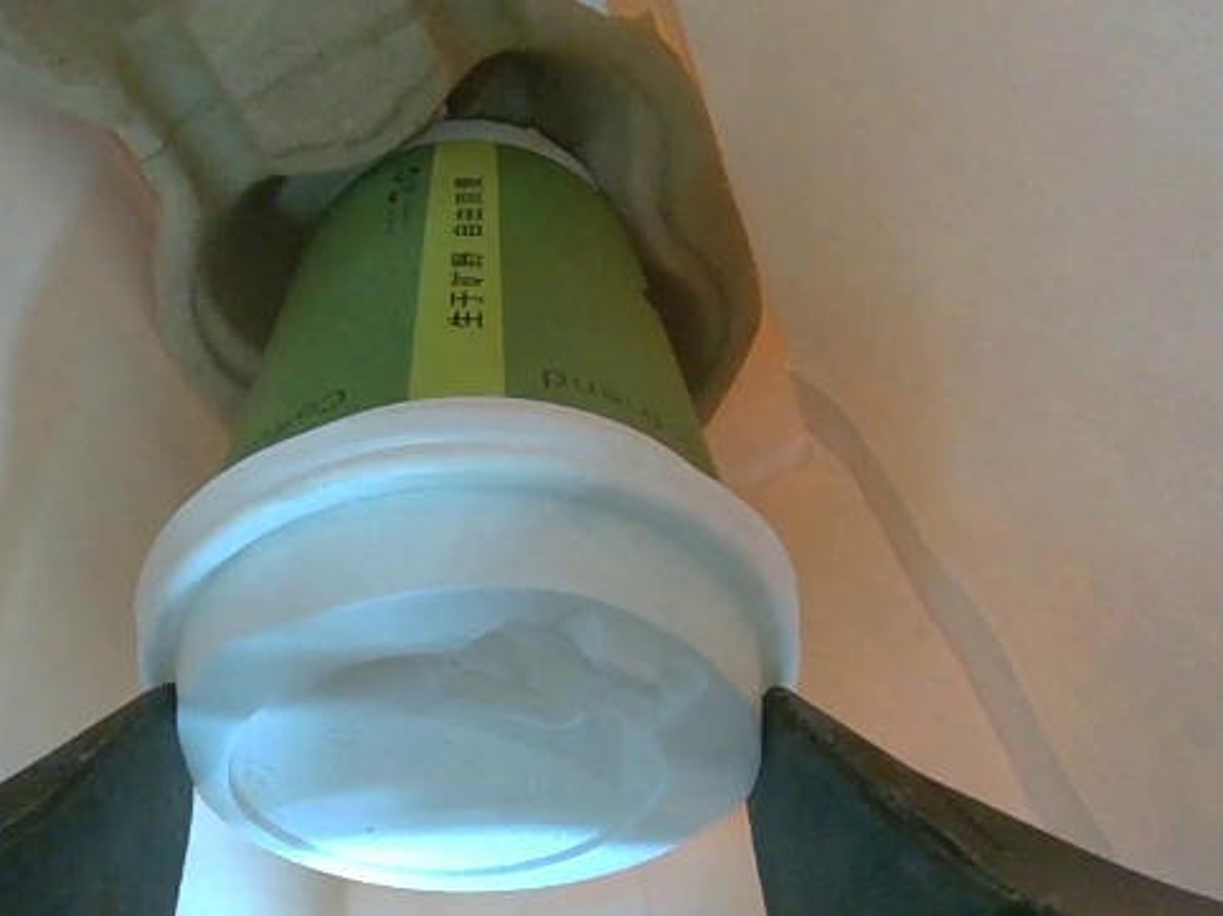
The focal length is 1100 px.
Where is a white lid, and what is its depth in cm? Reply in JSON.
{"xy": [468, 610], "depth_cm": 12.0}
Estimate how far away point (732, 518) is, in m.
0.13
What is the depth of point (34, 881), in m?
0.09
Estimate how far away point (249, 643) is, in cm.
12.3
